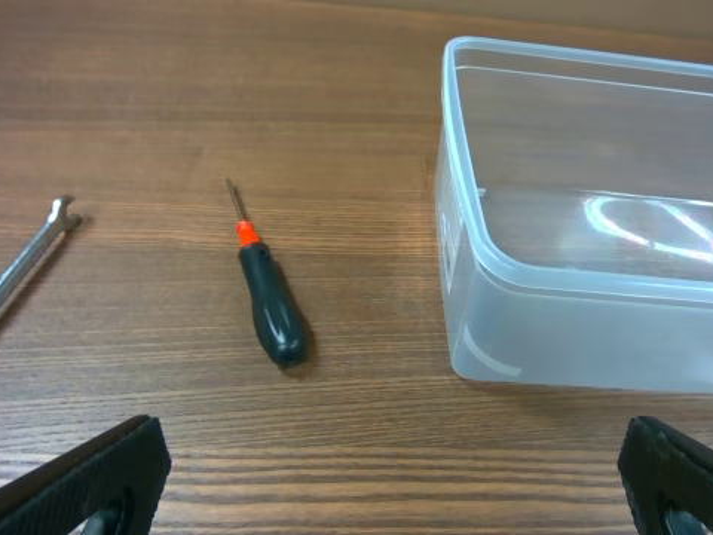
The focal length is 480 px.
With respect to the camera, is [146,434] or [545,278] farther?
[545,278]

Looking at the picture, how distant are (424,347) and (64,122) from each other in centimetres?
30.9

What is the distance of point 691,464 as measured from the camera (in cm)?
7.0

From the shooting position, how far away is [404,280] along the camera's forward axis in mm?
285

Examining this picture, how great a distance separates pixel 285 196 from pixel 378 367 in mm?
140

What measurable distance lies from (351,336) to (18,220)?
21.1cm

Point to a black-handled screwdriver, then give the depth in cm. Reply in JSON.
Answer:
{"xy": [266, 297], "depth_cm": 25.5}

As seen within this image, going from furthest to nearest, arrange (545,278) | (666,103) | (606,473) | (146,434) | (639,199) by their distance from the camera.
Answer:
(639,199), (666,103), (606,473), (545,278), (146,434)

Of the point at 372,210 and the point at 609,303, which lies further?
the point at 372,210

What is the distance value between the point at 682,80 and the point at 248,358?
0.304 meters

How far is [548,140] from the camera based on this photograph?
0.316 metres

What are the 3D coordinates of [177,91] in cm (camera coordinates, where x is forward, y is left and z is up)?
(40.4, 14.4, 14.3)

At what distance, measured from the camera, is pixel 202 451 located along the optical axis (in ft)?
0.709

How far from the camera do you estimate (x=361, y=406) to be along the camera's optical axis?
232mm

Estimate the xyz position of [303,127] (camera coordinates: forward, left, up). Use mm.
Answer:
(381, 40, 109)

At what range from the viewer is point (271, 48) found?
1.521ft

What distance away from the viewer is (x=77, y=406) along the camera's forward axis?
8.95 inches

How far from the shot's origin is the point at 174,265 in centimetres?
28.4
